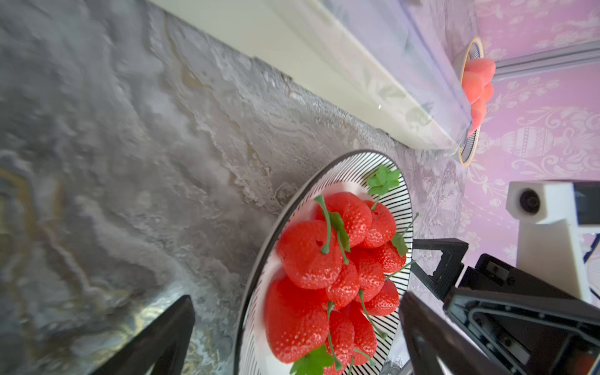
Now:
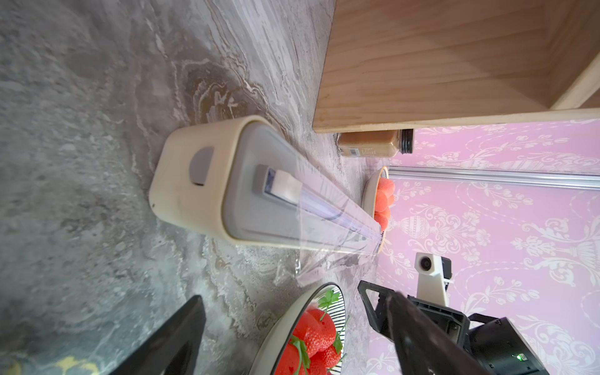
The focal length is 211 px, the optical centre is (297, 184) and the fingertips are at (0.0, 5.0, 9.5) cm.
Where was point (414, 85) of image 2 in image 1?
out of view
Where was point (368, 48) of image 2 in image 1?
out of view
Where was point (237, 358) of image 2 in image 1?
[249, 229]
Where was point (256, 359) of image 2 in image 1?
[268, 240]
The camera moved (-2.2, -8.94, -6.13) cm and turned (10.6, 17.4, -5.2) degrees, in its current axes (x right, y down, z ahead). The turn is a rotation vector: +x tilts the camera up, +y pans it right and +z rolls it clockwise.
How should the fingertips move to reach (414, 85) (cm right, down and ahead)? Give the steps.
Same point in image 1: out of view, so can't triangulate
Depth ≈ 21.0 cm
Right of the camera ≈ 11.6 cm
Down from the camera ≈ -9.3 cm
From the fingertips = (right, down, depth) − fingertips = (11.6, -9.3, 21.0) − (0.0, 5.0, 9.5) = (11.6, -14.3, 11.5) cm
Would closing now pinch that exact spot? no
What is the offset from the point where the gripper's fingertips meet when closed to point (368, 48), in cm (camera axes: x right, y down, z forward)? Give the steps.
Same point in image 1: out of view, so can't triangulate
Depth ≈ 25.1 cm
Right of the camera ≈ 8.5 cm
Down from the camera ≈ -15.2 cm
From the fingertips = (right, down, depth) − fingertips = (8.5, -15.2, 25.1) − (0.0, 5.0, 9.5) = (8.5, -20.2, 15.6) cm
Would closing now pinch that exact spot? no
